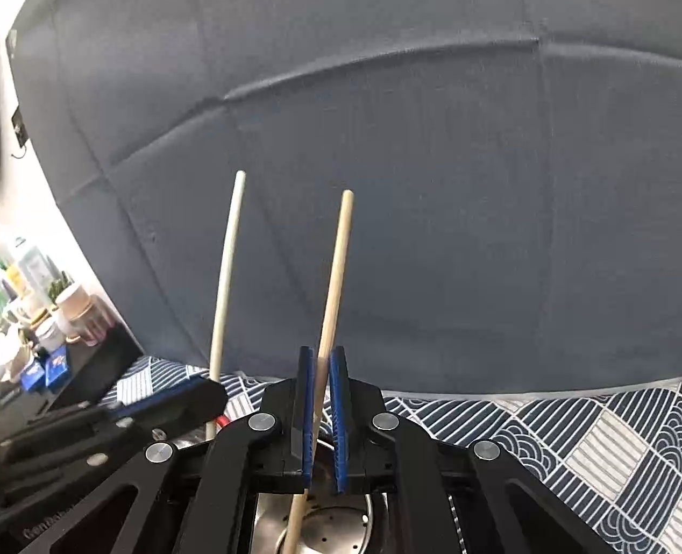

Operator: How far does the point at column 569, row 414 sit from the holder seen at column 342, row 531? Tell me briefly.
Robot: The distance is about 9.6 in.
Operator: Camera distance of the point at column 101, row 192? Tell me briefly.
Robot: Around 11.8 in.
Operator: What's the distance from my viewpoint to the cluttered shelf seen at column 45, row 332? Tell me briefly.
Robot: Roughly 17.3 in from the viewpoint.
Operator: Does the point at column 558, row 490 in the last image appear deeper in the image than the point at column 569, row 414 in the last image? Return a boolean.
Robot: False
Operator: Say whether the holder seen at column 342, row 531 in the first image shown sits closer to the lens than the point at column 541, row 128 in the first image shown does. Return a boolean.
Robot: False
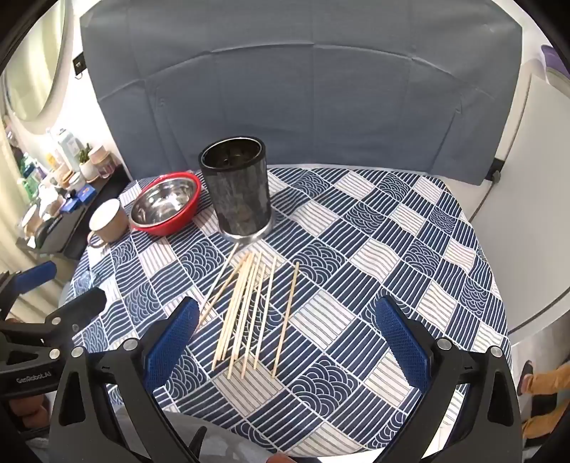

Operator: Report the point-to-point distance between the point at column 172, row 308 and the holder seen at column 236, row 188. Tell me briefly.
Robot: I'd say 9.0 in.
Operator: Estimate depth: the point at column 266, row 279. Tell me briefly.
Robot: I'd say 14.2 in.
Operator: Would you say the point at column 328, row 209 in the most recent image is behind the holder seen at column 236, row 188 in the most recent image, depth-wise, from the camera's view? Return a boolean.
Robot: True
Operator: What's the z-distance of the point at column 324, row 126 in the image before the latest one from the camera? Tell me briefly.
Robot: Around 7.7 in.
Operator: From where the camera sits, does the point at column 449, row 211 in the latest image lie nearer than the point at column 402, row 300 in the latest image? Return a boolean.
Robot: False
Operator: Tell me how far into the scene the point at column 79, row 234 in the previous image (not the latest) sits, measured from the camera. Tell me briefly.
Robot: The depth is 14.7 in.
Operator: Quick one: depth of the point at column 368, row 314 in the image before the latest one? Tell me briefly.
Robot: I'd estimate 11.2 in.
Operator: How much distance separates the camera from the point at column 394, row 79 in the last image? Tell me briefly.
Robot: Close to 13.3 in.
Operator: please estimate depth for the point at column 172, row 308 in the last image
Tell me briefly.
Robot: About 12.8 in.
